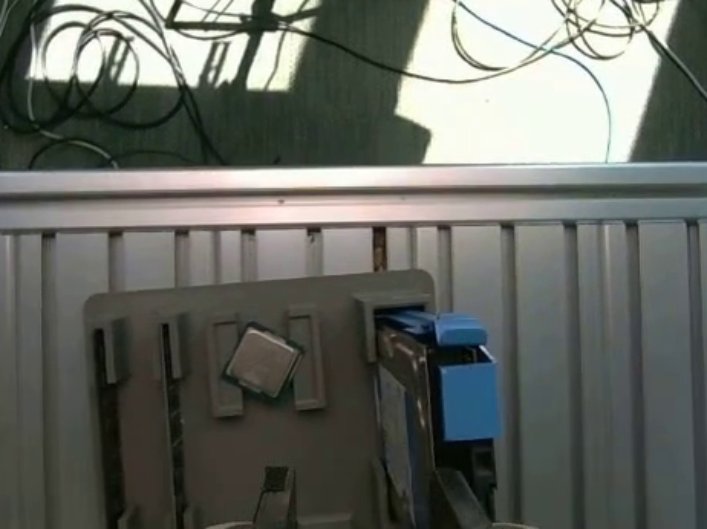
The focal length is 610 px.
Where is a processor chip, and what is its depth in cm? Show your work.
Position in the image: (263, 361)
Opposite edges: (236, 349), (289, 376)
Apparent size = √((289 - 236)² + (376 - 349)²) = 59 px
Real size ≈ 3.4 cm
Distance = focal length × real size / apparent size = 610 × 3.4 / 59 = 35.2 cm
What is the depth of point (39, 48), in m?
1.206
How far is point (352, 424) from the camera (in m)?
0.358
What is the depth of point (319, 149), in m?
1.226
